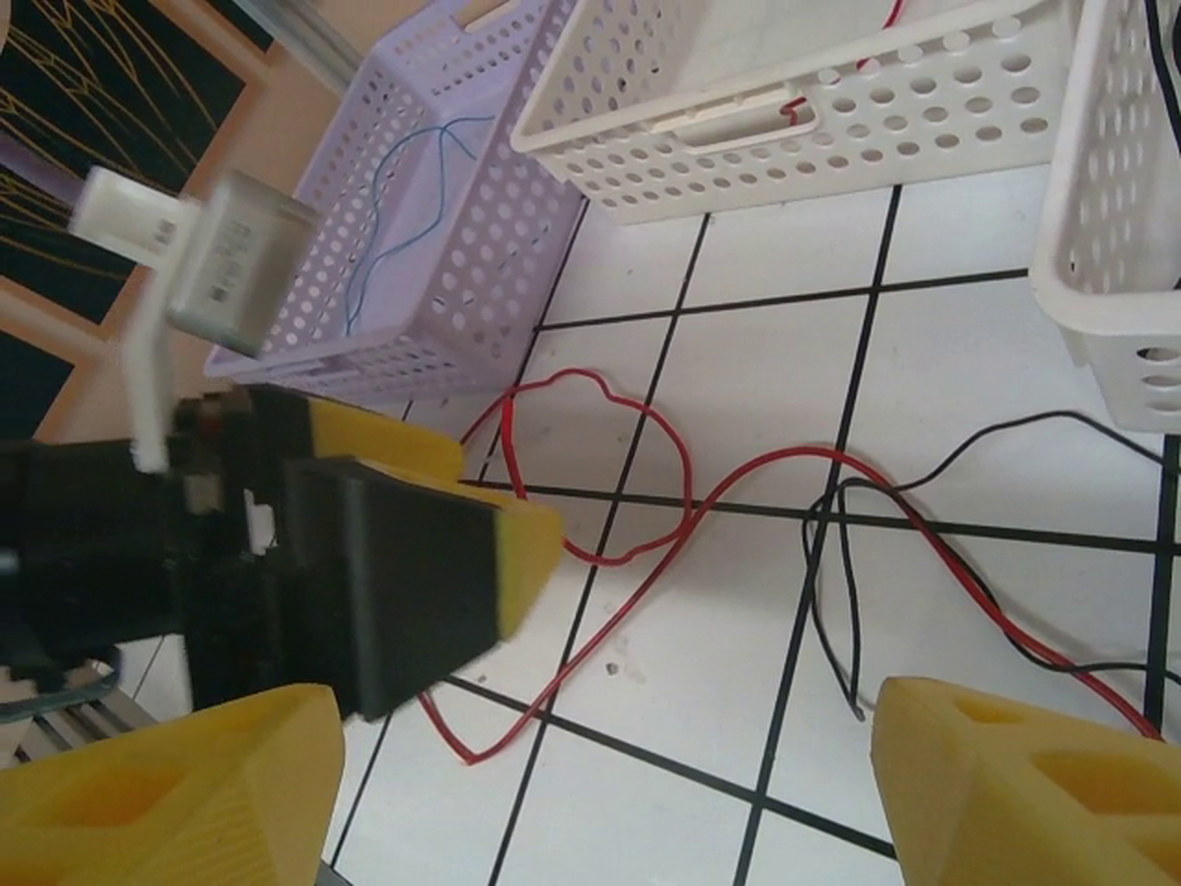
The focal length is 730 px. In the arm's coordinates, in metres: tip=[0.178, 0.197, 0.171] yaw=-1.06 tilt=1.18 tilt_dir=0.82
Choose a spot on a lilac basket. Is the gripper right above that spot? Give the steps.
Lilac basket: pixel (440, 327)
Spot straight below the gripper: (961, 842)
Gap right in the picture ≈ -0.165 m
Gap up in the picture ≈ 0.239 m
Picture right, in the arm's axes = (cos(yaw), sin(yaw)) = (cos(-1.06), sin(-1.06)) = (0.489, -0.872)
Picture up, in the arm's axes = (-sin(yaw), cos(yaw)) = (0.872, 0.489)
Move = gap right × picture right + gap up × picture up = -0.165 × (0.489, -0.872) + 0.239 × (0.872, 0.489) = (0.128, 0.261) m
Goal = tip + move = (0.178, 0.197) + (0.128, 0.261) = (0.306, 0.458) m
Distance to move = √(0.128² + 0.261²) = 0.291 m
Lined up (within 0.02 m)? 0.291 ≥ 0.02, so no
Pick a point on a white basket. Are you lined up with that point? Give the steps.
White basket: pixel (654, 109)
Spot straight below the gripper: (961, 842)
Gap right in the picture ≈ -0.022 m
Gap up in the picture ≈ 0.265 m
Picture right, in the arm's axes = (cos(yaw), sin(yaw)) = (cos(-1.06), sin(-1.06)) = (0.489, -0.872)
Picture up, in the arm's axes = (-sin(yaw), cos(yaw)) = (0.872, 0.489)
Move = gap right × picture right + gap up × picture up = -0.022 × (0.489, -0.872) + 0.265 × (0.872, 0.489) = (0.220, 0.149) m
Goal = tip + move = (0.178, 0.197) + (0.220, 0.149) = (0.398, 0.346) m
Distance to move = √(0.220² + 0.149²) = 0.266 m
Lined up (within 0.02 m)? 0.266 ≥ 0.02, so no
